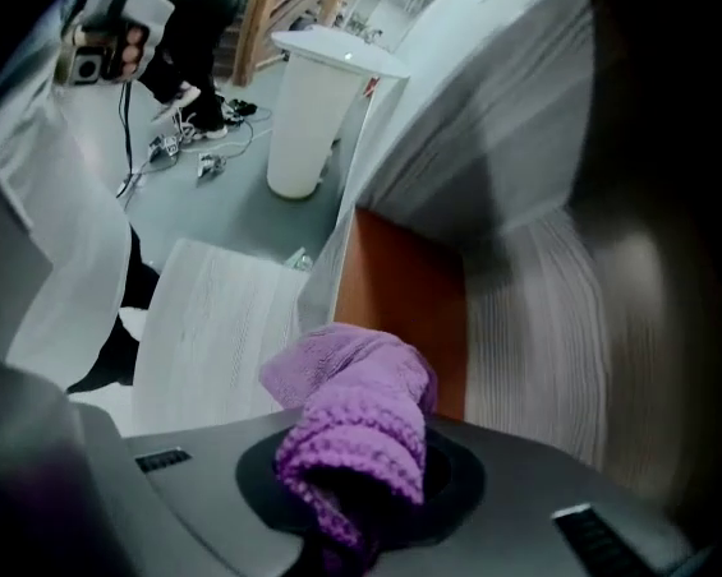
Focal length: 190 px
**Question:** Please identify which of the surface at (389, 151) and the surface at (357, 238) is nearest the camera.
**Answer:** the surface at (389, 151)

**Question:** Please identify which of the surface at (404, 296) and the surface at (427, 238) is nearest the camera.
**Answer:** the surface at (404, 296)

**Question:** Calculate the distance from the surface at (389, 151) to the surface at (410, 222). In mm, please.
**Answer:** 71mm

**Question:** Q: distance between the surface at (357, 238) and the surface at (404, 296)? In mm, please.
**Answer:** 59mm

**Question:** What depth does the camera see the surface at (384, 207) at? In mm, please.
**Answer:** 154mm

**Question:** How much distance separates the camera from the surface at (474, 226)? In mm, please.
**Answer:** 160mm

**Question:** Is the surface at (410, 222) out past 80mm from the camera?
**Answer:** yes

